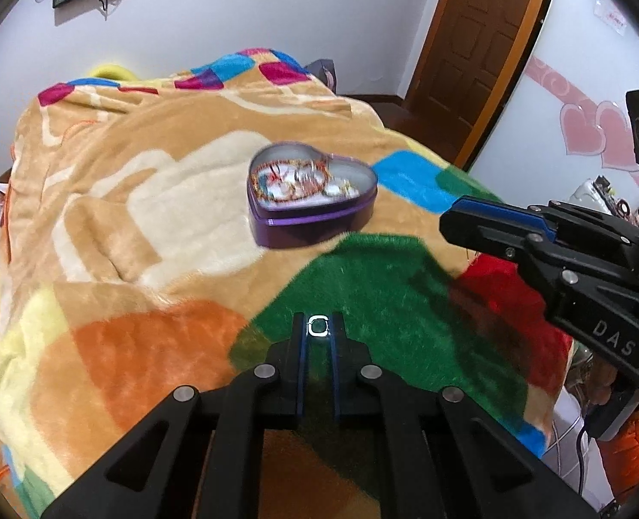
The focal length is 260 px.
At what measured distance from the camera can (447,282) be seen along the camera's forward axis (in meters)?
0.176

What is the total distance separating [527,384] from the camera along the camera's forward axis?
0.127m

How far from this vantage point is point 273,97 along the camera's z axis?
49.6 centimetres

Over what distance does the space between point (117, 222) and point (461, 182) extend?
0.358 m

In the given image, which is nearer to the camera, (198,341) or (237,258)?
(198,341)

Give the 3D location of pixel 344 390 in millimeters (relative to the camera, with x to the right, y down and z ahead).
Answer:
(8, 41, 75)

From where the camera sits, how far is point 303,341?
9.8 centimetres

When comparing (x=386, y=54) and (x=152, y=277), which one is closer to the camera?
(x=152, y=277)

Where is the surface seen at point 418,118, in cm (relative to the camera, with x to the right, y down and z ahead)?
(81.4, -115.4, 183.4)

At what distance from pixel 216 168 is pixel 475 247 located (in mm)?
221

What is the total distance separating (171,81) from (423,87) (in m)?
1.884

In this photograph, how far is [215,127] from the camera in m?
0.239

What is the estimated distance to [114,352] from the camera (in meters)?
0.096

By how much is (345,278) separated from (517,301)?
0.149m

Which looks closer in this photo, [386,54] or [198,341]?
[198,341]

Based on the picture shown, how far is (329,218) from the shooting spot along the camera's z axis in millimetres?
169

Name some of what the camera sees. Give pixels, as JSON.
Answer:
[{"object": "small silver ring", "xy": [317, 325]}]

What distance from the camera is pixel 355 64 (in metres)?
1.451
